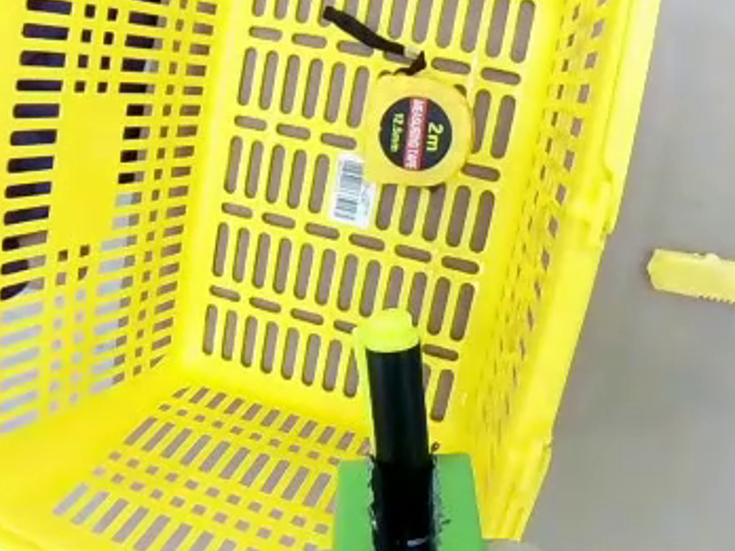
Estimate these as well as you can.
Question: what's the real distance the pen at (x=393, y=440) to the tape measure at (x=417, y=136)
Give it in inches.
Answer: 11.1

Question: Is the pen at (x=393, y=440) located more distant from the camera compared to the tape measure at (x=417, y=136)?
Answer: no

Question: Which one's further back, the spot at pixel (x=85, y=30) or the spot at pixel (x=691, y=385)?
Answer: spot at pixel (x=691, y=385)

